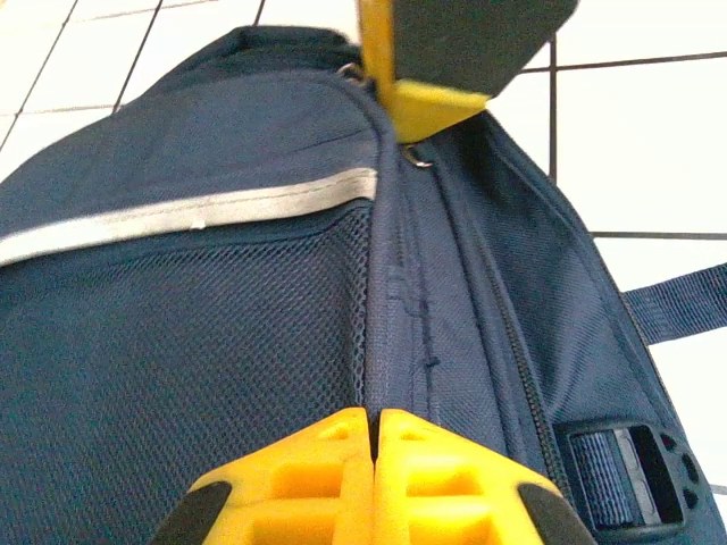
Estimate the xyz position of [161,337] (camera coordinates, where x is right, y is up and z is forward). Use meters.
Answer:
(-0.055, -0.017, 0.124)

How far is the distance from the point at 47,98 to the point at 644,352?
0.441 meters

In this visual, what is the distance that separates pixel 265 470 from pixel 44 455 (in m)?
0.096

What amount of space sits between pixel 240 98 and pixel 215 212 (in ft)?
0.137

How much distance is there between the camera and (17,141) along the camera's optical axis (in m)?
0.348

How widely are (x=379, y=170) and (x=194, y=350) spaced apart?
0.068 m

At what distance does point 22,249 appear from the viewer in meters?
0.147

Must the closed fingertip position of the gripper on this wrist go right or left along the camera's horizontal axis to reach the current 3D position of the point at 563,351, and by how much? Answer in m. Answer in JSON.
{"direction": "right", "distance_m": 0.063}

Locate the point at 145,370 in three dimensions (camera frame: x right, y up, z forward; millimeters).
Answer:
(-59, -26, 123)

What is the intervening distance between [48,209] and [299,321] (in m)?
0.103

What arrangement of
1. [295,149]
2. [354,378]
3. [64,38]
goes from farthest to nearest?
[64,38] → [295,149] → [354,378]

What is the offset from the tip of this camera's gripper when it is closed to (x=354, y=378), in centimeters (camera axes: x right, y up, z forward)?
(-0.3, 1.1, 0.8)

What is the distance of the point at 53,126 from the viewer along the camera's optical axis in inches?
13.50

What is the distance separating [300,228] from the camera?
0.123 m

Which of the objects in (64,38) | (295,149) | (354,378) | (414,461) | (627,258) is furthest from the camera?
(64,38)

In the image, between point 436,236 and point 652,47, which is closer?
point 436,236

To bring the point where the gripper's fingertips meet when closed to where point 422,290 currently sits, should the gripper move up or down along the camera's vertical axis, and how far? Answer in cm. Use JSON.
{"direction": "up", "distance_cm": 3.0}

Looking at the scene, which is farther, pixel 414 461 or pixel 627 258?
pixel 627 258

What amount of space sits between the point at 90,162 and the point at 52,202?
0.060 ft

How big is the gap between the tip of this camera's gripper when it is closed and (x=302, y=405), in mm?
19

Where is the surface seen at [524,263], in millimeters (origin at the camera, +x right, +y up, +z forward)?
(58, 4, 159)

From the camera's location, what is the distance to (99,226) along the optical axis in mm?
140

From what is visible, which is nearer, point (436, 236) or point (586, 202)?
point (436, 236)

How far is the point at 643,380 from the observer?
0.140 meters

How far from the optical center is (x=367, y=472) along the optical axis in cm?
6.8

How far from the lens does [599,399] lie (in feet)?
0.455

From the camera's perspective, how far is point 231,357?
0.378 feet
